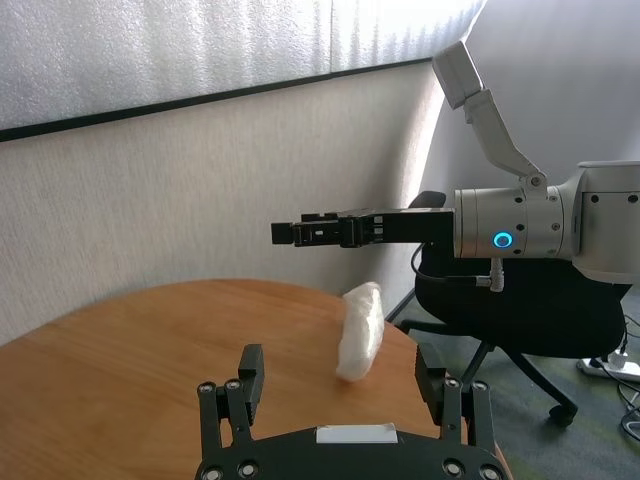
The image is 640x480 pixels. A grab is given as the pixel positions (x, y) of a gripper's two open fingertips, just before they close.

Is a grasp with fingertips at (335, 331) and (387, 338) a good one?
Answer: Yes

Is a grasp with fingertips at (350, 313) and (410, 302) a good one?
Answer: No

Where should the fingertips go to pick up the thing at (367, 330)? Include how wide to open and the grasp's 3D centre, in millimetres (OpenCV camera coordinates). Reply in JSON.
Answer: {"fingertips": [[327, 322], [401, 326]], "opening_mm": 86, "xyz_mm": [57, 93, 454]}

